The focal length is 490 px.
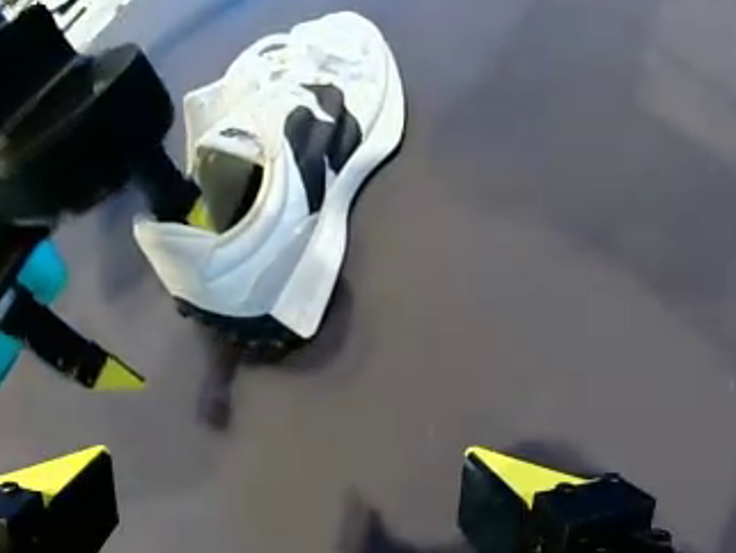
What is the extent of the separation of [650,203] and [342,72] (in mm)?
228

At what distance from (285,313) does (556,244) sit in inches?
6.68

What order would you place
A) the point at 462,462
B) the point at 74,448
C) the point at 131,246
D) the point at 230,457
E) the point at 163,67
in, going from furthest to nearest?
the point at 163,67 → the point at 131,246 → the point at 74,448 → the point at 230,457 → the point at 462,462

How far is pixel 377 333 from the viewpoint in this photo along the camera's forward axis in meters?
0.294

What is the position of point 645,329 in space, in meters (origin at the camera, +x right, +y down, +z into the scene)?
(0.153, 0.028, 0.233)

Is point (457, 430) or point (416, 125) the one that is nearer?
point (457, 430)

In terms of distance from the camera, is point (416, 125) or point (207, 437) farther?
point (416, 125)

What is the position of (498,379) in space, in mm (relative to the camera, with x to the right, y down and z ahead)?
(72, 55, 254)

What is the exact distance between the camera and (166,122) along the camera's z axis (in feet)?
0.471

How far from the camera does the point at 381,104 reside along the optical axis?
34.1cm

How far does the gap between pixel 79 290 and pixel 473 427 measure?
405mm

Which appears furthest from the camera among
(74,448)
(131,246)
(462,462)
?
(131,246)

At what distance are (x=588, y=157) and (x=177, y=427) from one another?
13.28 inches

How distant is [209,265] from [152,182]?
56 mm

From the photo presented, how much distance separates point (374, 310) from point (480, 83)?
0.200m

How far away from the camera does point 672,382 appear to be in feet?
0.706

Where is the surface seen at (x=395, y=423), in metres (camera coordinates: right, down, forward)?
(0.017, 0.082, 0.264)

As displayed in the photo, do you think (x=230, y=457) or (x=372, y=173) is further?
(x=372, y=173)

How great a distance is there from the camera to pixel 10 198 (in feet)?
0.403

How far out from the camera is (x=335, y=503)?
0.252 metres

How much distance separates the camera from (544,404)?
238 millimetres

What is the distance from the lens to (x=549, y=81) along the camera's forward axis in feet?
1.089

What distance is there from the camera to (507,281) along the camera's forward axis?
0.911 ft
